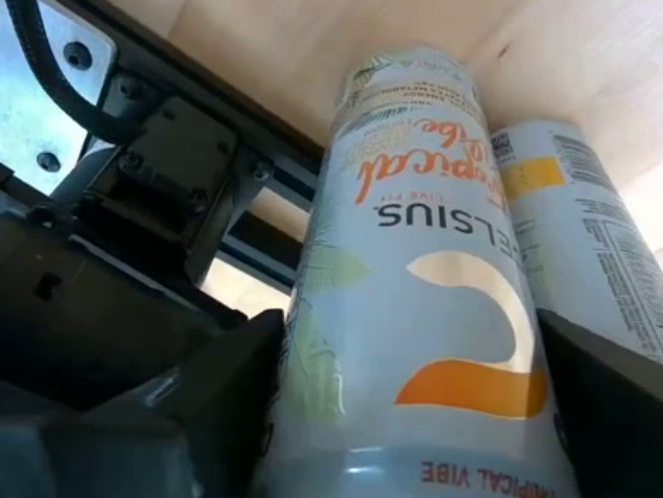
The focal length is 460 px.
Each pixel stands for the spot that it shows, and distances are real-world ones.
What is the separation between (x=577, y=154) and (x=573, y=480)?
0.410ft

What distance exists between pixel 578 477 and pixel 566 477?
0.011m

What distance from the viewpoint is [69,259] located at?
0.308 feet

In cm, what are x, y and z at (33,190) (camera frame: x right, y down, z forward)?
(-7.5, -1.5, 11.6)

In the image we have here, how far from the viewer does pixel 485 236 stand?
0.095 metres

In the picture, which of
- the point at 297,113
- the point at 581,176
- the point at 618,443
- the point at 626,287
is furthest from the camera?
the point at 297,113

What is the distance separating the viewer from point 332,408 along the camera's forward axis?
0.073 m

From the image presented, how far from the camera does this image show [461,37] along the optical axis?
165 millimetres

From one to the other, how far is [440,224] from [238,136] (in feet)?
0.343

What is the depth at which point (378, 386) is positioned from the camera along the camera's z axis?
0.236ft

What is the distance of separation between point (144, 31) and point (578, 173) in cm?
16.4

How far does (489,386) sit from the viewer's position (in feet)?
0.235

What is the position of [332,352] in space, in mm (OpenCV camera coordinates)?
(0, 18, 79)

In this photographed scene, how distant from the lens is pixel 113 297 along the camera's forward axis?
0.315 ft

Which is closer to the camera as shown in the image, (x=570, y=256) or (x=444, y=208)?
(x=444, y=208)

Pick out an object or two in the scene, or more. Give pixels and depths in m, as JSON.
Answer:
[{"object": "orange-lettered can", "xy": [416, 278], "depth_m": 0.084}]

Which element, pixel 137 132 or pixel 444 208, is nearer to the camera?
pixel 444 208

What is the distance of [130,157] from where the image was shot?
14.7cm
